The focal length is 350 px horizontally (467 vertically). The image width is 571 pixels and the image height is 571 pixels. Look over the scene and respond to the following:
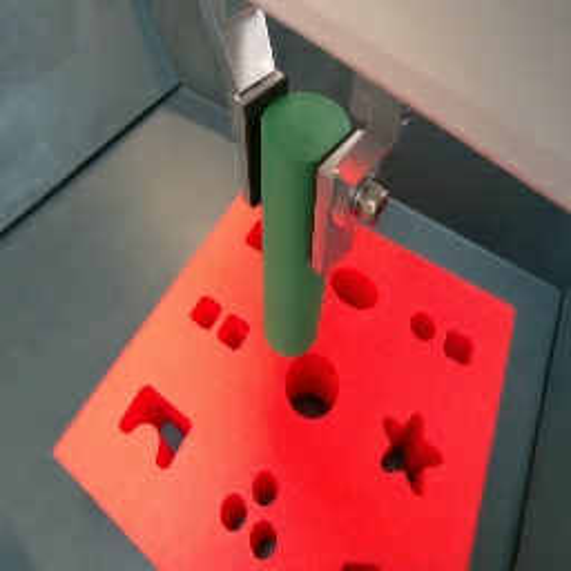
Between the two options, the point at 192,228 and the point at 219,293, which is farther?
the point at 192,228

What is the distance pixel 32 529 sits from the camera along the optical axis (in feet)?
0.781

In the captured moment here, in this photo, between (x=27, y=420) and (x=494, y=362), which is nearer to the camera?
(x=494, y=362)

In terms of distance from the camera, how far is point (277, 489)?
0.207m

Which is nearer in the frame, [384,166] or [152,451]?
[152,451]

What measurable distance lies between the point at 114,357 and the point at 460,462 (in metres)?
0.267

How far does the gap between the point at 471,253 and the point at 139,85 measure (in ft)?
1.401

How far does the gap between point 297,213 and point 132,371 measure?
6.30 inches

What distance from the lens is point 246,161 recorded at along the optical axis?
14.6 cm

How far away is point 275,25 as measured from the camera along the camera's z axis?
380mm

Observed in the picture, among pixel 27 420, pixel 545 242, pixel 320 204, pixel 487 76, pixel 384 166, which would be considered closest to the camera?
pixel 487 76

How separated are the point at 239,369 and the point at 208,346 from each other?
2.6 cm

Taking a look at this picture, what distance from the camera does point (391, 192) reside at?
376 millimetres

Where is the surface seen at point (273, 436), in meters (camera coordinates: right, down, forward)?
(-0.004, 0.070, 0.214)

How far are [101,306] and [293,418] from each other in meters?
0.207

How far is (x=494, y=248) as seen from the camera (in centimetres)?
33.7

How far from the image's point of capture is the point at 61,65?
0.406 m

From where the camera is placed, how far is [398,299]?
258 mm

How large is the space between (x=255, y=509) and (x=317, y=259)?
12.0cm

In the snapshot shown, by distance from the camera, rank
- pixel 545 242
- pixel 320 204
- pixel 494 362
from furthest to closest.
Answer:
pixel 545 242 → pixel 494 362 → pixel 320 204

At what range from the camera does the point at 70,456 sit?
0.211m

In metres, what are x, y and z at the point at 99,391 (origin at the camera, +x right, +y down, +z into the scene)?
(-0.120, 0.053, 0.230)

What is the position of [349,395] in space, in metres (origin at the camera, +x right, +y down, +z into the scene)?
(0.045, 0.054, 0.225)
